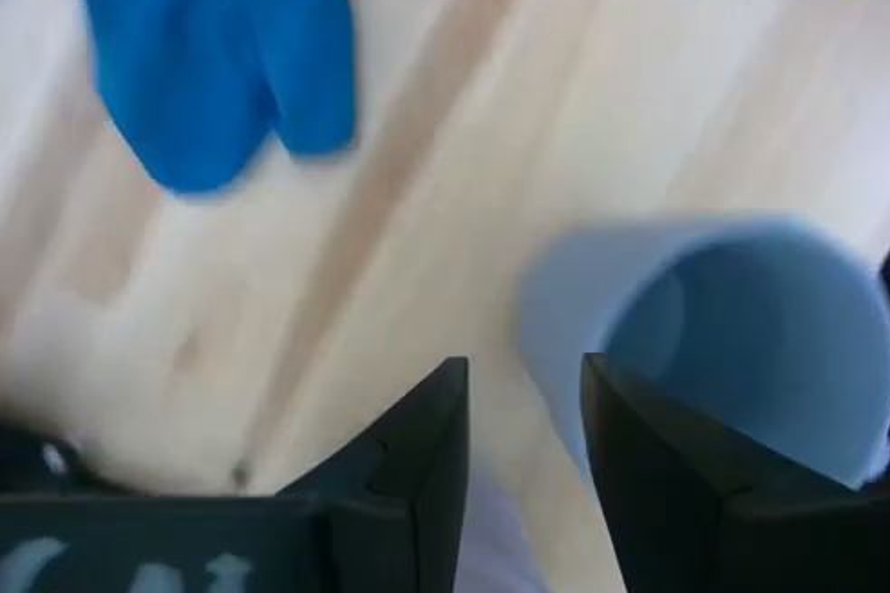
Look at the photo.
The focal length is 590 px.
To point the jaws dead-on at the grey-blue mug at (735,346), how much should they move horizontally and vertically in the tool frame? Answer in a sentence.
Move the gripper 8 cm right and 4 cm down.
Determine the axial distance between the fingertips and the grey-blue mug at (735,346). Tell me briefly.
Estimated 9 cm.
